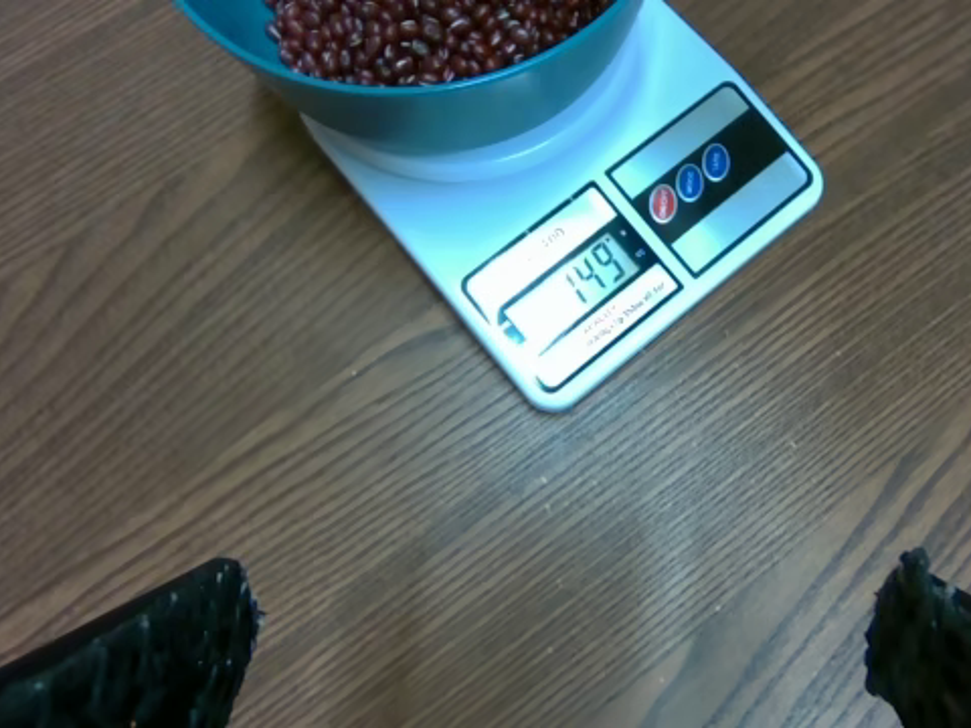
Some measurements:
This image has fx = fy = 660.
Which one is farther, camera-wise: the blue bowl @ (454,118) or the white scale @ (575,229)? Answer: The white scale, it's more distant.
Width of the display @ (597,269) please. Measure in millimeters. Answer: roughly 20 mm
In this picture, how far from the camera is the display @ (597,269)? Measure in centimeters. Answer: It's roughly 25.5 cm from the lens.
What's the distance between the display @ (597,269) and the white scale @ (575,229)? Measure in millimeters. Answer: ~18 mm
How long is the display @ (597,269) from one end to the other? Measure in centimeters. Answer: It's about 5.1 cm long.
